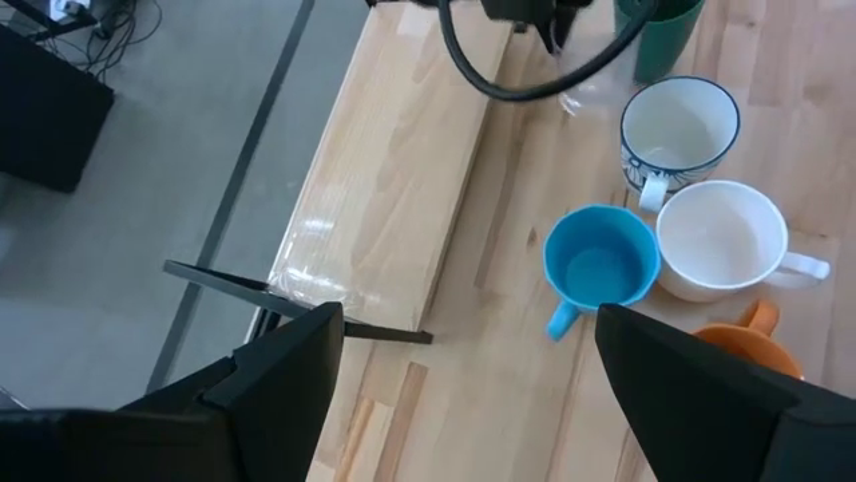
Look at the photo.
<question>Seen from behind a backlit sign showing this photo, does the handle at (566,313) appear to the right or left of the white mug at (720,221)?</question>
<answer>right</answer>
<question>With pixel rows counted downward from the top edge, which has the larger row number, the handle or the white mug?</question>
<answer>the handle</answer>
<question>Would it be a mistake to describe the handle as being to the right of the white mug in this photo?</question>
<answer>yes</answer>
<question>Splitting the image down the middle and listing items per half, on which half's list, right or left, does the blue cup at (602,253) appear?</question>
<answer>right</answer>
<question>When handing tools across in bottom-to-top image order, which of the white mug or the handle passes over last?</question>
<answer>the white mug</answer>
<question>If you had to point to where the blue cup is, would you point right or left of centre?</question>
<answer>right</answer>
